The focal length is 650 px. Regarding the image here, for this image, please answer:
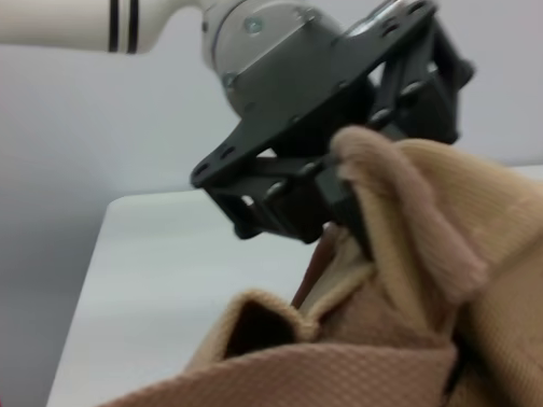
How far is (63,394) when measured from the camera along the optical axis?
0.513 meters

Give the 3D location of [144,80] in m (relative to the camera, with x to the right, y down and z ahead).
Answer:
(-0.149, -0.146, 0.772)

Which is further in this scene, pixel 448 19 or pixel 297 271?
pixel 448 19

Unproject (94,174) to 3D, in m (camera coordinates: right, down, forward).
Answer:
(-0.222, -0.036, 0.818)

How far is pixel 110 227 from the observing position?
758 mm

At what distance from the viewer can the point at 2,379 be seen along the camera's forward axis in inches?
37.19

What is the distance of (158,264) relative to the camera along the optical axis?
0.680 meters

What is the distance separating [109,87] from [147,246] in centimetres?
19.9

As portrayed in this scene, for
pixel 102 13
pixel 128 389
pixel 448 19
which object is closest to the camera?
pixel 102 13

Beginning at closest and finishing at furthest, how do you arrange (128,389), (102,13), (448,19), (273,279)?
(102,13)
(128,389)
(273,279)
(448,19)

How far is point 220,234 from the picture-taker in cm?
73.3

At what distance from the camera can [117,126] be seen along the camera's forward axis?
79.4 cm

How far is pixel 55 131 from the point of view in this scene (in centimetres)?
78.7

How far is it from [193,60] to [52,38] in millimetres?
366

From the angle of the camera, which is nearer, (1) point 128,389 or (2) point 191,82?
(1) point 128,389

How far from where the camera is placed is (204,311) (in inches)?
23.77

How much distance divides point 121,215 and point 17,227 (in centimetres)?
15.5

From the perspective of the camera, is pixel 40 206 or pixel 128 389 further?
pixel 40 206

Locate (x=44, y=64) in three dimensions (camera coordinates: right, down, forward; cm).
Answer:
(-25.9, -15.9, 75.0)

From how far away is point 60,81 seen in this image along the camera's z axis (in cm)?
76.1

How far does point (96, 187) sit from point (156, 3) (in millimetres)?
446

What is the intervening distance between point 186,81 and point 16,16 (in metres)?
0.391

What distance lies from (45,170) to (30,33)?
0.429 meters
